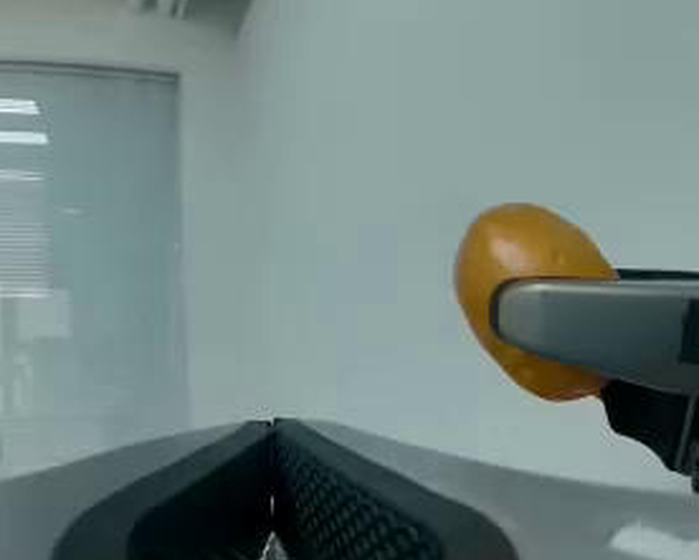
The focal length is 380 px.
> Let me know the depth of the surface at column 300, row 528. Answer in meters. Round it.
0.10 m
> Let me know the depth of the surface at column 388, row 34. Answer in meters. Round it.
0.73 m
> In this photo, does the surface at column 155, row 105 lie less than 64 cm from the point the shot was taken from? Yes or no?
No
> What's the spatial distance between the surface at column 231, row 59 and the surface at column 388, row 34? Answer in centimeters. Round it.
137 cm
